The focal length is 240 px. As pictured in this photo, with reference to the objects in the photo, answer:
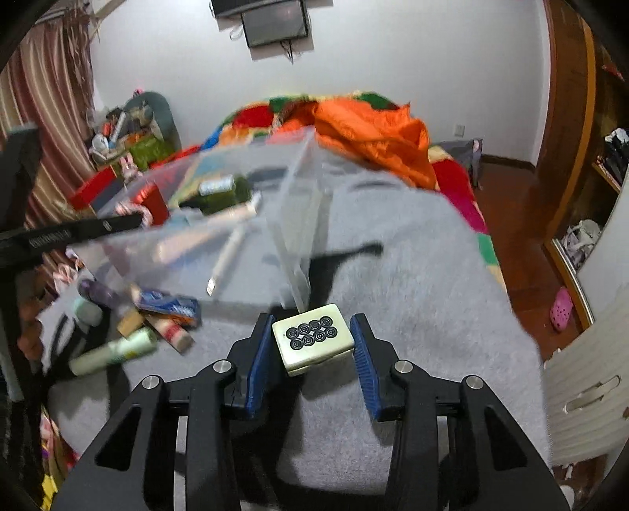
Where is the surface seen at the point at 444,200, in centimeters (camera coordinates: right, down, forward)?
(15.9, -7.2, 24.8)

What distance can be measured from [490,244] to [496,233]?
894mm

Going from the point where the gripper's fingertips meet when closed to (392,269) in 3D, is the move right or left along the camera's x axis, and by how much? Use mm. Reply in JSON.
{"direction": "right", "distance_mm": 59}

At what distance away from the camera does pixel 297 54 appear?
115.6cm

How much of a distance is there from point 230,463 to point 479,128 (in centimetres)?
217.7

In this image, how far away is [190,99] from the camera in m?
1.379

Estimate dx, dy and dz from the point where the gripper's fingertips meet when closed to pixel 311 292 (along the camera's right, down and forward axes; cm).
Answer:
(0.0, -1.5, 3.9)

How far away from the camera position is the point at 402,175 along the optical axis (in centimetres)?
38.7

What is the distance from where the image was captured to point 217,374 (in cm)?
7.2

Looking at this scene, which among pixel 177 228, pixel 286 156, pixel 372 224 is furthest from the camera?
pixel 286 156

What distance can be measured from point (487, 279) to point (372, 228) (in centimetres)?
10.9

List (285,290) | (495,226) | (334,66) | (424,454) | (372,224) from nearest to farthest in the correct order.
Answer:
(424,454) → (285,290) → (372,224) → (495,226) → (334,66)

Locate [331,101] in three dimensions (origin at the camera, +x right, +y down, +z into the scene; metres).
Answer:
(0.048, -0.345, 0.441)

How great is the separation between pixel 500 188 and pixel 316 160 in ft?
5.805

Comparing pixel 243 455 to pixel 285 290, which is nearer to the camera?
pixel 243 455

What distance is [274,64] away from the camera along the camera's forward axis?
4.002 feet

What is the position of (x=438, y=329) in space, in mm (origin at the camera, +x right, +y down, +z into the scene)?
(80, 43, 131)

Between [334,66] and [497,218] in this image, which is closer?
[497,218]

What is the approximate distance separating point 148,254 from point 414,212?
0.767 ft

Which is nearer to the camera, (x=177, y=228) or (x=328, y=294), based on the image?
(x=177, y=228)

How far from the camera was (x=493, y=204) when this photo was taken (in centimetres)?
116.8

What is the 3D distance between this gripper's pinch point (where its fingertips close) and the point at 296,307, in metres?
0.036

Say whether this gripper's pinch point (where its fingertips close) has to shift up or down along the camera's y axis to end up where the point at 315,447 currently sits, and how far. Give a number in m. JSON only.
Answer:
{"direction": "down", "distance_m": 0.058}

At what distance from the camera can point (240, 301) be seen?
0.568 feet

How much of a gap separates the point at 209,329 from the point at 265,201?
0.535ft

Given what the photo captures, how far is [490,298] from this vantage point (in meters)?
0.142

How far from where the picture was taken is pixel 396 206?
227 millimetres
